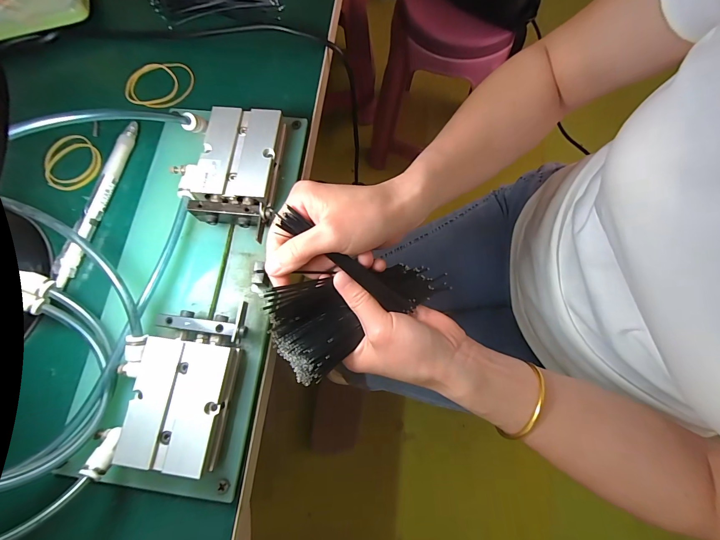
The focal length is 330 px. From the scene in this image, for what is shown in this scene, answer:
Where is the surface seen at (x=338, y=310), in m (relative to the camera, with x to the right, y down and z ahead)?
(-0.016, 0.030, 0.240)

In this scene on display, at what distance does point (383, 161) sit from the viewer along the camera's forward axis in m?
1.11

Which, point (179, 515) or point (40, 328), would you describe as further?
point (40, 328)

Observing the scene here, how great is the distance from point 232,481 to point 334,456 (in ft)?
2.44

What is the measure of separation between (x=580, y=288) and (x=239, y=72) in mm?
370

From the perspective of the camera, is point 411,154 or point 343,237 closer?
point 343,237

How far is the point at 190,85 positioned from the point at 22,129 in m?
0.14

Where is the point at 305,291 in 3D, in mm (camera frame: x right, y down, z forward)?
(-40, 15, 240)

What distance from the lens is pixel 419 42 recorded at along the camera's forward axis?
2.259 ft

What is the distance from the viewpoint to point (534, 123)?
0.28m

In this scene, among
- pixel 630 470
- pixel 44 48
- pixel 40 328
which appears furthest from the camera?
pixel 44 48

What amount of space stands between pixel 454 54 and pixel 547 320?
2.020 ft

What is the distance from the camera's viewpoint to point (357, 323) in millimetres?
238

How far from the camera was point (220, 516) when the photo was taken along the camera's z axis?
0.668 ft

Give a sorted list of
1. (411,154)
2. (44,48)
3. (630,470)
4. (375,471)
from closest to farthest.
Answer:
(630,470) < (44,48) < (375,471) < (411,154)

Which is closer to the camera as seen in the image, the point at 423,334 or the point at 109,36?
the point at 423,334

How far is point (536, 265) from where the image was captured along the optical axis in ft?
1.18

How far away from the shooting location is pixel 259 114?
25.1 cm

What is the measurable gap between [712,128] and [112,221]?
1.254 ft

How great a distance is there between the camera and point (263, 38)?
0.979 feet

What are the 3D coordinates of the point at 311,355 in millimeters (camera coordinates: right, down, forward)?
(-33, 58, 224)

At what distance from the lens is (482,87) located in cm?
28.5

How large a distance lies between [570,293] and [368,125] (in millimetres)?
999
